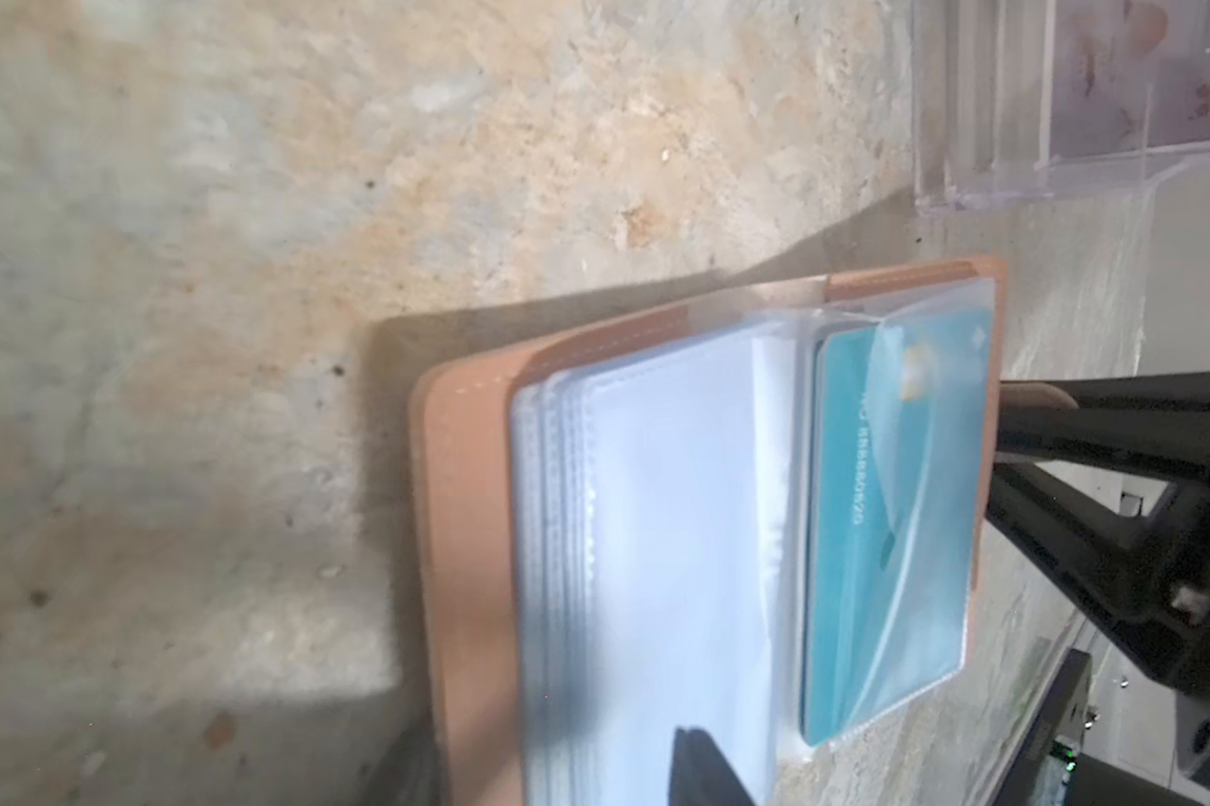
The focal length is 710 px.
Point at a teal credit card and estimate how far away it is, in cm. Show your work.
Pixel: (899, 378)
Opposite edges: (889, 707), (904, 318)
Size in pixels = sqrt((904 - 889)^2 + (707 - 318)^2) = 389 px
Actual size ≈ 7.7 cm
Depth = focal length * actual size / size in pixels = 710 * 7.7 / 389 = 14.1 cm
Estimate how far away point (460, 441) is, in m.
0.081
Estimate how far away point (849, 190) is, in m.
0.160
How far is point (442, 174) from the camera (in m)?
0.086
